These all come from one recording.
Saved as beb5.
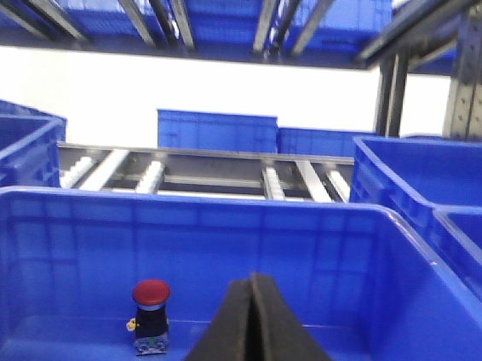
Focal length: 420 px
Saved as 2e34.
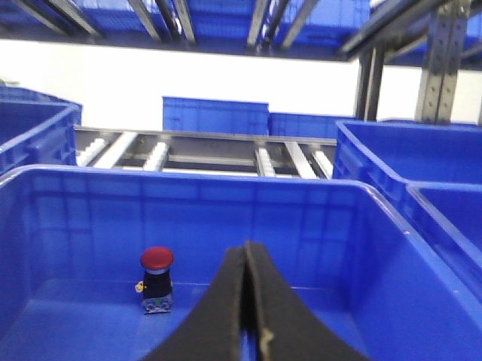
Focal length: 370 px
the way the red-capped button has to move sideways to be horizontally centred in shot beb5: right.
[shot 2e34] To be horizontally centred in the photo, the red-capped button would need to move right.
